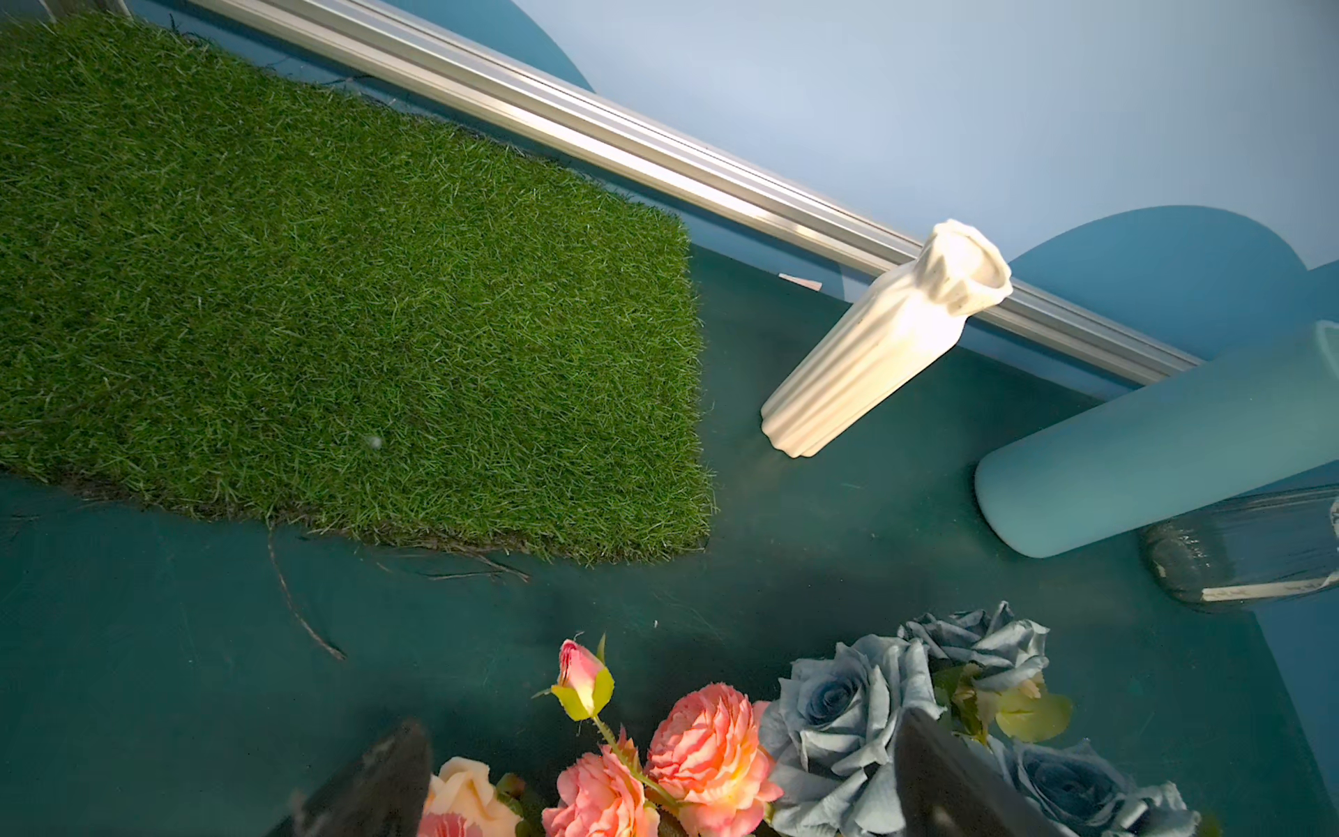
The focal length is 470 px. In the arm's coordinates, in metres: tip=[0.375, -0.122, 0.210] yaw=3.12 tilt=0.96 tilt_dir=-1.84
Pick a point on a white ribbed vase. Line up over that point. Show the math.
White ribbed vase: at (904, 323)
Where the gripper would land: (559, 707)
Error right in the picture ≈ 0.155 m
Error up in the picture ≈ 0.172 m
Picture right, in the arm's axes = (cos(yaw), sin(yaw)) = (cos(3.12), sin(3.12)) = (-1.000, 0.022)
Picture up, in the arm's axes = (-sin(yaw), cos(yaw)) = (-0.022, -1.000)
Move = error right × picture right + error up × picture up = 0.155 × (-1.000, 0.022) + 0.172 × (-0.022, -1.000) = (-0.159, -0.169) m
New position = tip + move = (0.375, -0.122) + (-0.159, -0.169) = (0.216, -0.291) m
Distance to move = √((-0.159)² + (-0.169)²) = 0.232 m
Lined up before the move (within 0.02 m)? 0.232 ≥ 0.02, so no
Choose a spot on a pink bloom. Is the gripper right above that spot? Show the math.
Pink bloom: at (708, 762)
Where the gripper would land: (559, 707)
Error right in the picture ≈ 0.072 m
Error up in the picture ≈ -0.022 m
Picture right, in the arm's axes = (cos(yaw), sin(yaw)) = (cos(3.12), sin(3.12)) = (-1.000, 0.022)
Picture up, in the arm's axes = (-sin(yaw), cos(yaw)) = (-0.022, -1.000)
Move = error right × picture right + error up × picture up = 0.072 × (-1.000, 0.022) + (-0.022) × (-0.022, -1.000) = (-0.072, 0.024) m
New position = tip + move = (0.375, -0.122) + (-0.072, 0.024) = (0.303, -0.098) m
Distance to move = √((-0.072)² + 0.024²) = 0.076 m
Lined up (within 0.02 m)? 0.076 ≥ 0.02, so no
